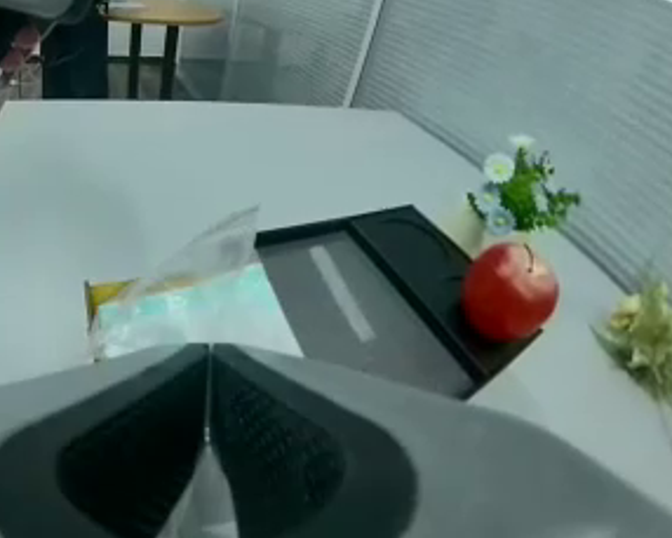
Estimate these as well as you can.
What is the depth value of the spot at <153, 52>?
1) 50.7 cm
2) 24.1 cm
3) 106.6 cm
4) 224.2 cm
4
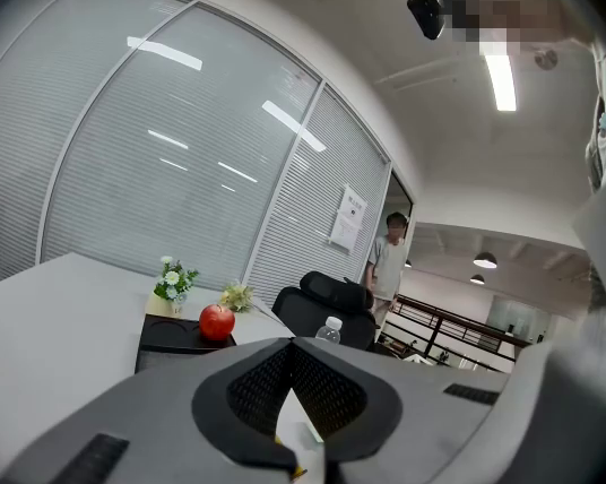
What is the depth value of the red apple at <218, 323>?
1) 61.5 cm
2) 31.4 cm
2
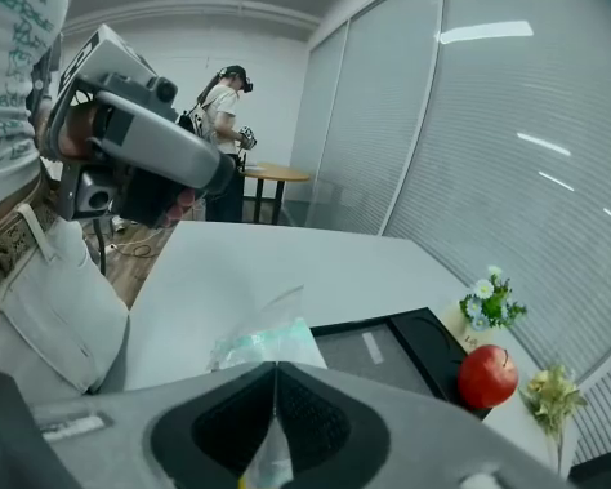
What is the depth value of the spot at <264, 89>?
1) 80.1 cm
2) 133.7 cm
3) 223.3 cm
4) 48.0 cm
3
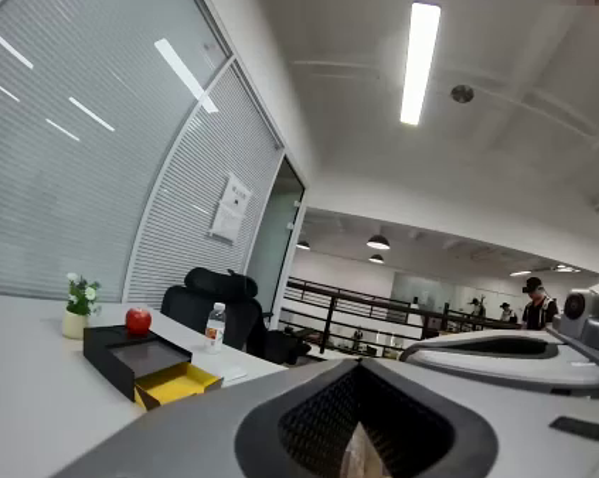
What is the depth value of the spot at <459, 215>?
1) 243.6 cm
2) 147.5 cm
1
